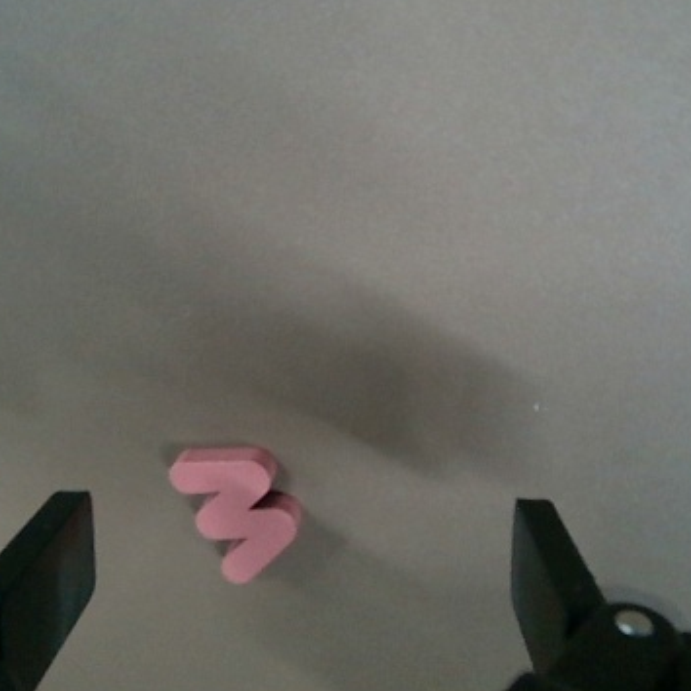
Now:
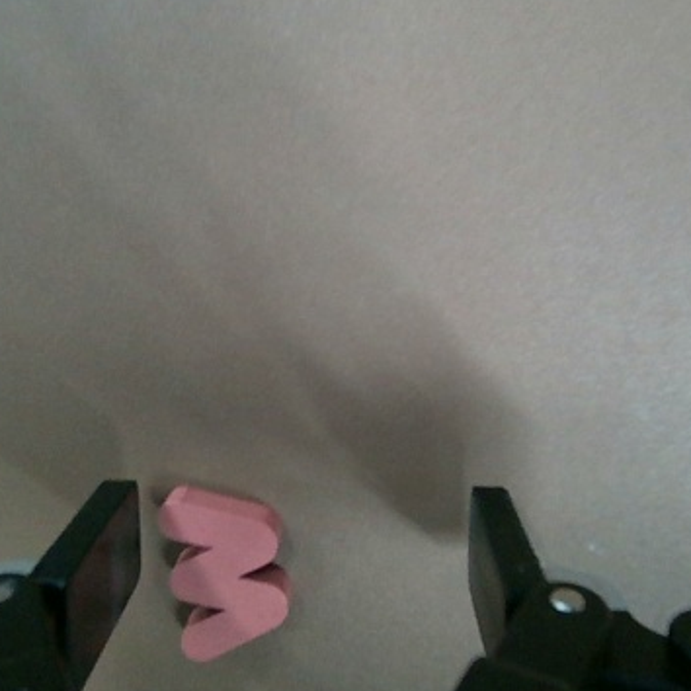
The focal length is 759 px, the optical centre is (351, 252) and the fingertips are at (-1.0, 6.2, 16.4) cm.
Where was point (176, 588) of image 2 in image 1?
[201, 527]
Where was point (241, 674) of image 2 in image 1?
[272, 583]
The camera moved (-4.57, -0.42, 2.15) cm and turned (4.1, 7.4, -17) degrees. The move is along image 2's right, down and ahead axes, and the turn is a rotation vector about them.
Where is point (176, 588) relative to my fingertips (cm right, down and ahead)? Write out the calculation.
Match in image 1: (201, 527)
Lens distortion: small
With the camera's turn undone = (201, 527) rotated by (-4.1, -7.4, 17) degrees = (3, 527)
Parallax in x = 3 - 176 = -173 px
Pixels from centre = 3 - 351 = -348 px
Depth = (focal length * move right - pixels from centre * move ahead) / parallax = (759 * (-4.57) - (-348) * 2.15) / (-173) = (-3468.63 - (-748.2)) / (-173) = -2720.43 / (-173) = 15.7 cm
Right of the camera = (x - centre x) * depth / focal length = (176 - 351) * 15.7 / 759 = -3.6 cm
Down from the camera = (y - centre y) * depth / focal length = (588 - 252) * 15.7 / 759 = 7.0 cm
From the fingertips = (right, down, depth) - fingertips = (-3.6, 7.0, 15.7) - (-1.0, 6.2, 16.4) = (-2.6, 0.8, -0.7) cm
Between the fingers? maybe
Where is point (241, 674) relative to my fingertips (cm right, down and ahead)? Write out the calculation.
Match in image 1: (272, 583)
Lens distortion: small
With the camera's turn undone = (272, 583) rotated by (-4.1, -7.4, 17) degrees = (59, 605)
Parallax in x = 59 - 241 = -182 px
Pixels from centre = 59 - 351 = -292 px
Depth = (focal length * move right - pixels from centre * move ahead) / parallax = (759 * (-4.57) - (-292) * 2.15) / (-182) = (-3468.63 - (-627.8)) / (-182) = -2840.83 / (-182) = 15.6 cm
Right of the camera = (x - centre x) * depth / focal length = (241 - 351) * 15.6 / 759 = -2.3 cm
Down from the camera = (y - centre y) * depth / focal length = (674 - 252) * 15.6 / 759 = 8.7 cm
From the fingertips = (right, down, depth) - fingertips = (-2.3, 8.7, 15.6) - (-1.0, 6.2, 16.4) = (-1.3, 2.5, -0.8) cm
Between the fingers? no
